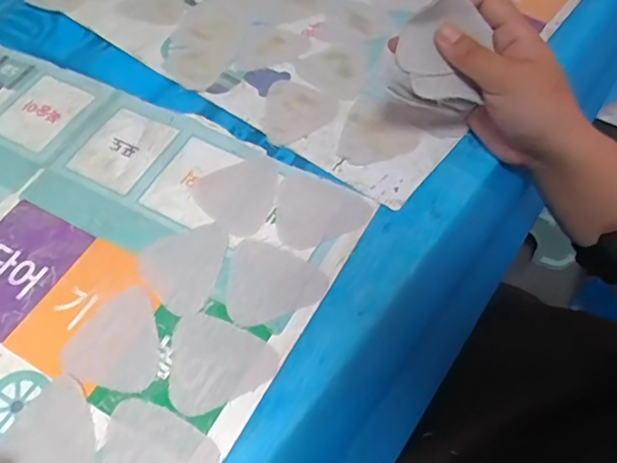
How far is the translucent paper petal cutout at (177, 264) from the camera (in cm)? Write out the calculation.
Endpoints: (183, 232), (183, 315)
Actual span: about 5.4 cm
Apparent span = 315 - 232 = 83 px
Focal length: about 540 px
Distance = focal length * actual span / apparent span = 540 * 5.4 / 83 = 35.1 cm
